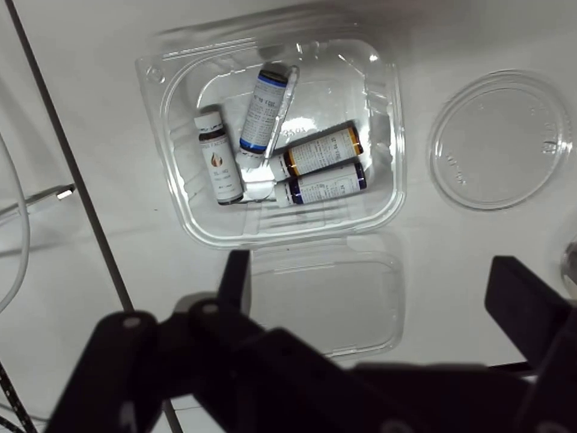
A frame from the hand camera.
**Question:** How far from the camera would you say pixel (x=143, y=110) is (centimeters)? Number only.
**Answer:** 37.7

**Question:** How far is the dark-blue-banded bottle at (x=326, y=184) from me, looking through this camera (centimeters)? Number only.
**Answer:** 37.0

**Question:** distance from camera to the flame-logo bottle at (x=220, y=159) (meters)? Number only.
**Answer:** 0.368

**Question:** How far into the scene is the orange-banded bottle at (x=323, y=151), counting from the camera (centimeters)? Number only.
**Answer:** 36.0

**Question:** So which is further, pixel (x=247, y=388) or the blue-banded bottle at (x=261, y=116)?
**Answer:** blue-banded bottle at (x=261, y=116)

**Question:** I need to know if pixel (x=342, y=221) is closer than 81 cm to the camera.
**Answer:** Yes

